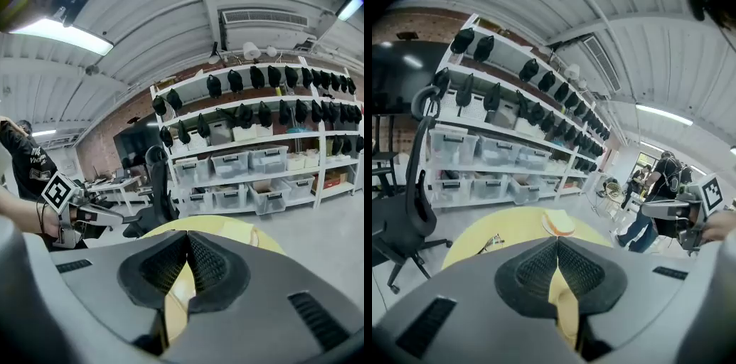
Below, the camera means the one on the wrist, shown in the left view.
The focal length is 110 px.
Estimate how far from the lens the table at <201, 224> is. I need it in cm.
around 46.7 centimeters
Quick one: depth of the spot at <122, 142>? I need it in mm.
around 1927 millimeters
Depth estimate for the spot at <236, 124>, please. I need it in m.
around 0.943 meters
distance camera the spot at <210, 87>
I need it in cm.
around 88.7 centimeters
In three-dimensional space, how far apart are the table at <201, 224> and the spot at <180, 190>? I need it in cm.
around 108.5 centimeters
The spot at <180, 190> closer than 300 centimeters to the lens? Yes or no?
yes
